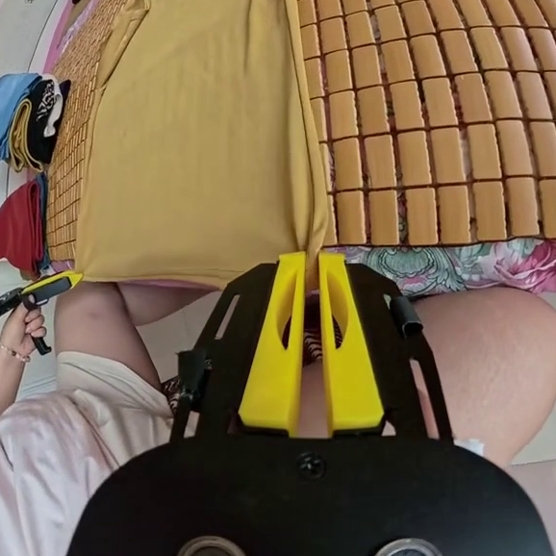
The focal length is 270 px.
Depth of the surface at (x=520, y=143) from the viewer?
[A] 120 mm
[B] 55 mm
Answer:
[A]
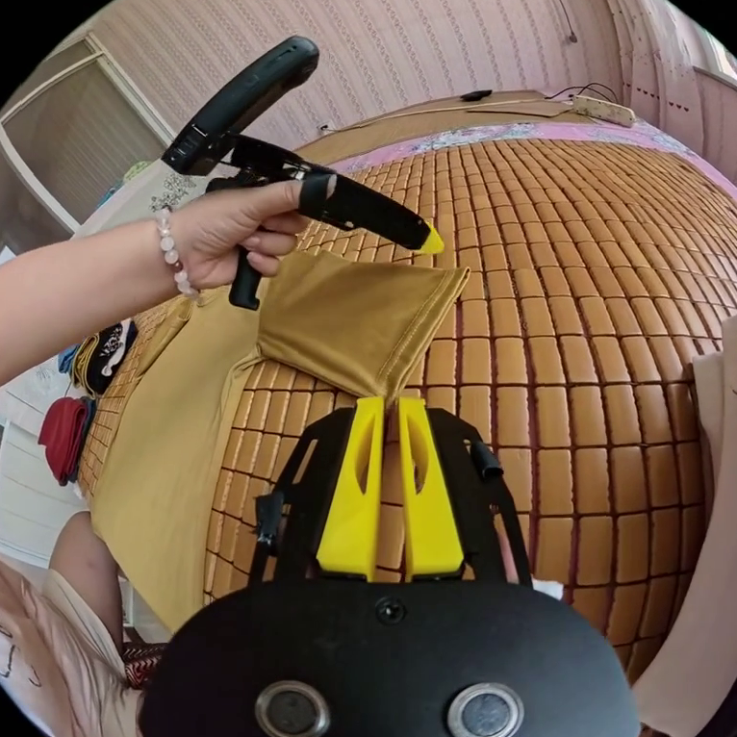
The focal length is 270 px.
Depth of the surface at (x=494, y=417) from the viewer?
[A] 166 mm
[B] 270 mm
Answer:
[A]
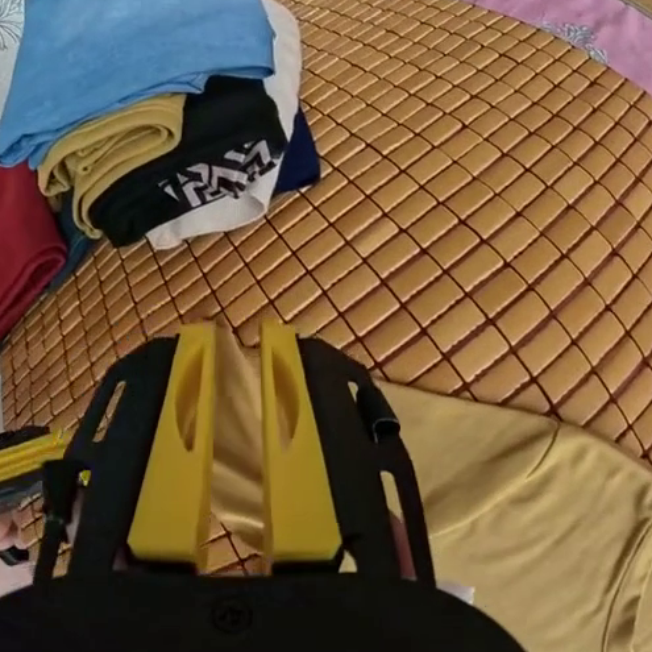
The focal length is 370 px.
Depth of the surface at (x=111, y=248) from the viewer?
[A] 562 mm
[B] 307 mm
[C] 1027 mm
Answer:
[B]
